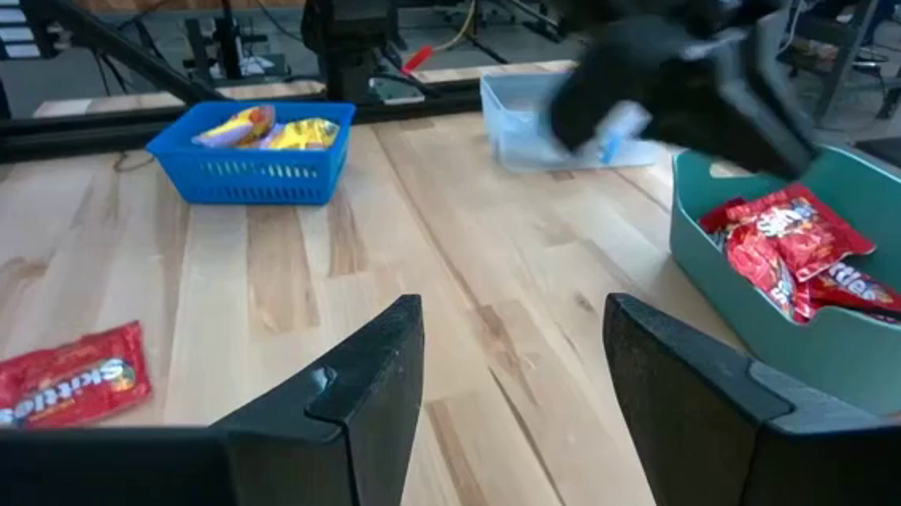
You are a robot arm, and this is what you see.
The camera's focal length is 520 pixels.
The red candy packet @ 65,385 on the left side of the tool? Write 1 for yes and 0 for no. 1
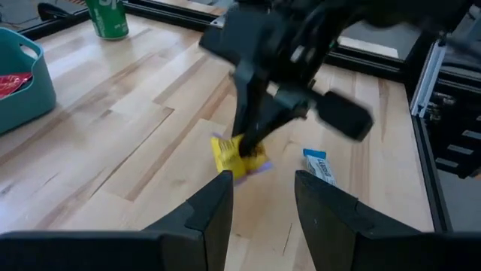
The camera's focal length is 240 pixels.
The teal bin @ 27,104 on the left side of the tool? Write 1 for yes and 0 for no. 1
